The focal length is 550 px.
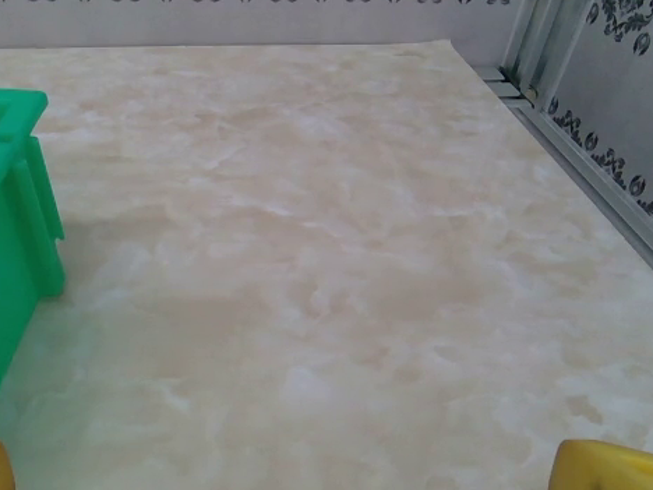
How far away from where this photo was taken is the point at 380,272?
0.865 ft

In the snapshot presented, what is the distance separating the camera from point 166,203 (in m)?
0.286

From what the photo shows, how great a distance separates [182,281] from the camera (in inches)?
9.65

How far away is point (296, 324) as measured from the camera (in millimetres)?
234

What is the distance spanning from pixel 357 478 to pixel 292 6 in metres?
0.367

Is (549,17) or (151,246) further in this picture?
(549,17)

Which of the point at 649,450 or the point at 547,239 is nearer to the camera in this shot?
the point at 649,450

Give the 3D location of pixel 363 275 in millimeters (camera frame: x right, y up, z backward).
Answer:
(17, -15, -262)

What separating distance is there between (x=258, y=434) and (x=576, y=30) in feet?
1.385

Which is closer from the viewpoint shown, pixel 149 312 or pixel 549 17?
pixel 149 312

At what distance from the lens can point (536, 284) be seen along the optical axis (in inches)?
10.64

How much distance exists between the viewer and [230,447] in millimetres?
189

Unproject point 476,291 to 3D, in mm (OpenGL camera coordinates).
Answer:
(69, -22, -262)

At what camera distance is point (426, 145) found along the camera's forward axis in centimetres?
35.6

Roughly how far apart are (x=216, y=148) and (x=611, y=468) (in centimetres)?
28.4

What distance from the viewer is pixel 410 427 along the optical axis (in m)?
0.204

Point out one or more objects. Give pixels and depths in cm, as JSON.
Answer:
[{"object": "frame rail", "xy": [616, 200], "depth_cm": 38.7}]

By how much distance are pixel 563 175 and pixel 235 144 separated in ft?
0.657
